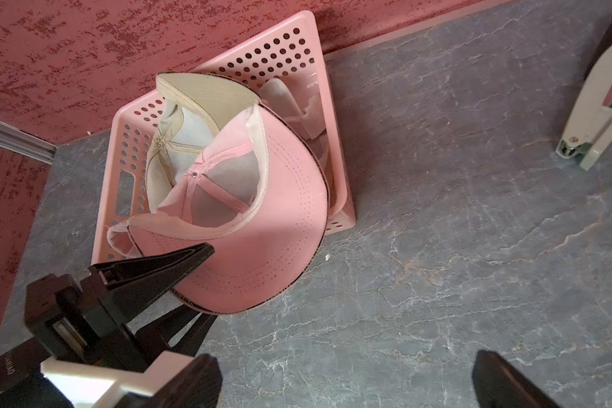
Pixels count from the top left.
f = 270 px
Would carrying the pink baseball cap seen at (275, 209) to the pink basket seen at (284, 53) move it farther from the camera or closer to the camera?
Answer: farther
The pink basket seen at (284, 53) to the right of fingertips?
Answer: no
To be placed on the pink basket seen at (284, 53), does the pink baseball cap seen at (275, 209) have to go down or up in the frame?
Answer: up
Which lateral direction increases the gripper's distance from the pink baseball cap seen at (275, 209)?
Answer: right
